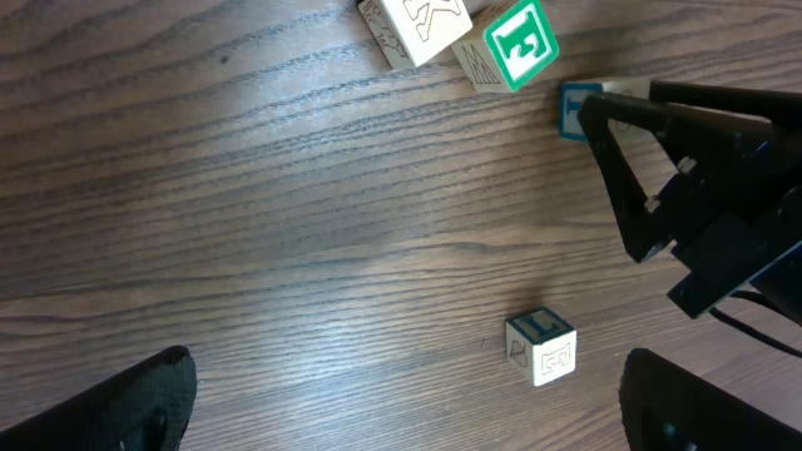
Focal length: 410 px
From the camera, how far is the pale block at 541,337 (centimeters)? 23.4
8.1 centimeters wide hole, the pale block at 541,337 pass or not yes
